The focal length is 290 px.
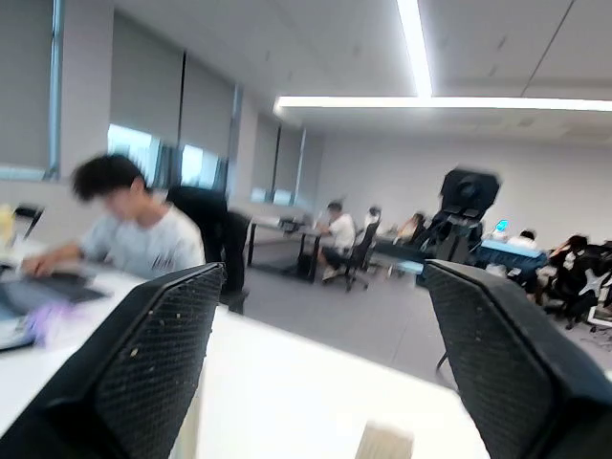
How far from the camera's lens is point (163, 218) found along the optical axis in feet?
3.643

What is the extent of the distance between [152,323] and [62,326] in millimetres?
791

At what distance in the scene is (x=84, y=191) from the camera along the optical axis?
901mm

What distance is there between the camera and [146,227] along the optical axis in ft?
3.563

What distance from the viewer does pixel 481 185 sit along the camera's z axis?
0.271 meters

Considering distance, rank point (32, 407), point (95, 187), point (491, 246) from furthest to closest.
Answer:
point (95, 187) > point (491, 246) > point (32, 407)

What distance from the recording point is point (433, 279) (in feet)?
0.307

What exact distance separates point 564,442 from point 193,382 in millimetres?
87

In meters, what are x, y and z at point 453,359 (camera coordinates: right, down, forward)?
(0.038, 0.030, 0.081)

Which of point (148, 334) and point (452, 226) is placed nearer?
point (148, 334)

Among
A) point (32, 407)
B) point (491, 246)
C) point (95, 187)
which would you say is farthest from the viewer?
point (95, 187)

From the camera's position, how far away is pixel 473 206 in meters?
0.275

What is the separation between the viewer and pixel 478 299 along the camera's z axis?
0.068 meters

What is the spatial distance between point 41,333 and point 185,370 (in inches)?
31.14

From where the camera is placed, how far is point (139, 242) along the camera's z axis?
109.0cm

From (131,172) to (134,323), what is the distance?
1101 millimetres

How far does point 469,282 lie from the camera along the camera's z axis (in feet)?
0.235

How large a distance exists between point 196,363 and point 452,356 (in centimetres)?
7.3

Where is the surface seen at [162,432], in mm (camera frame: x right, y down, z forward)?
(-37, 44, 69)

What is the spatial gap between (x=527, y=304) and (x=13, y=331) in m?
0.936

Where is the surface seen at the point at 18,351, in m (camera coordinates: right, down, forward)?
(-0.604, 0.207, 0.580)

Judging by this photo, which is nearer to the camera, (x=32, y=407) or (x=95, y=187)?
(x=32, y=407)
